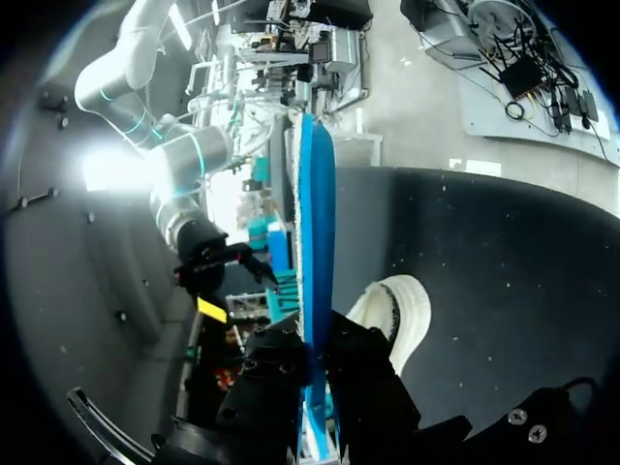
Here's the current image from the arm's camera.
### How far does the camera sit from the spot at column 451, row 214?
A) 0.15 m B) 0.09 m
A

### How much larger is the depth of the spot at column 314, row 92 than that of the spot at column 349, row 121?
A) 0.11 m B) 0.36 m C) 0.20 m D) 0.67 m
D

### Please compare the spot at column 421, row 254 and the spot at column 182, row 355 and say which is nearer to the camera.
A) the spot at column 182, row 355 B) the spot at column 421, row 254
B

